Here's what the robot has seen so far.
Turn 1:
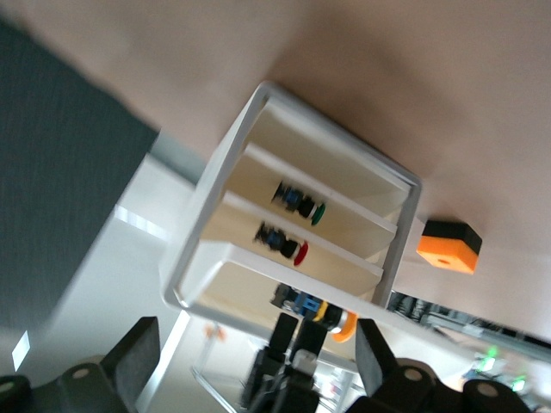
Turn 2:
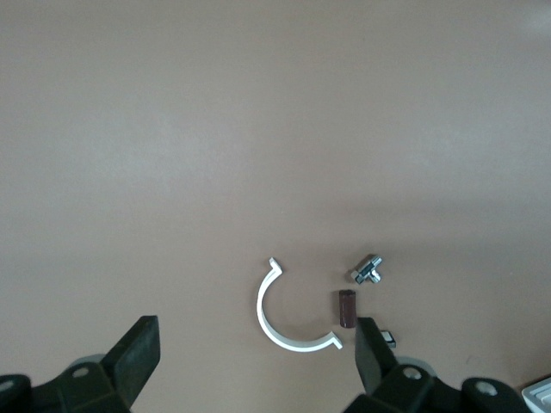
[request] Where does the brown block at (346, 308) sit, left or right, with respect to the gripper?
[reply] right
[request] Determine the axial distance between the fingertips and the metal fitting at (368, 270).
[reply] 40.4cm
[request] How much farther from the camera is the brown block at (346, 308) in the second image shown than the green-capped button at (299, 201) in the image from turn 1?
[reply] 8.3cm
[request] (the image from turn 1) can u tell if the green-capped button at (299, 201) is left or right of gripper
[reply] right
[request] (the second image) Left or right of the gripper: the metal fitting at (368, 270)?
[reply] right
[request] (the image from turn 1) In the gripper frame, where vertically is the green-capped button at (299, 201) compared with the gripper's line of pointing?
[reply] up: 4.6cm
